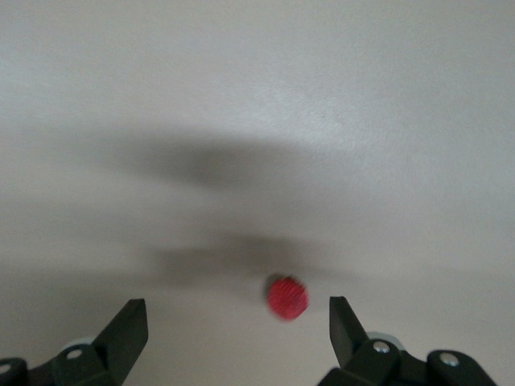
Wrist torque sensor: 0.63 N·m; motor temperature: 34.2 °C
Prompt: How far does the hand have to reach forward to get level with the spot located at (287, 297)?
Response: Still 0.071 meters.

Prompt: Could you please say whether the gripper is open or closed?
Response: The gripper is open.

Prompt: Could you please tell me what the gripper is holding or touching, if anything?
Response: The gripper doesn't appear to be holding anything.

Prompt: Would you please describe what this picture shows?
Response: A small, roundish red object sits on a plain pale surface with soft shadows, and black gripper fingers are visible at the bottom edge.

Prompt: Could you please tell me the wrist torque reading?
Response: The wrist torque reading is 0.63 N·m.

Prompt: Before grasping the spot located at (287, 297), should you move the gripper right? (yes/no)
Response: Yes

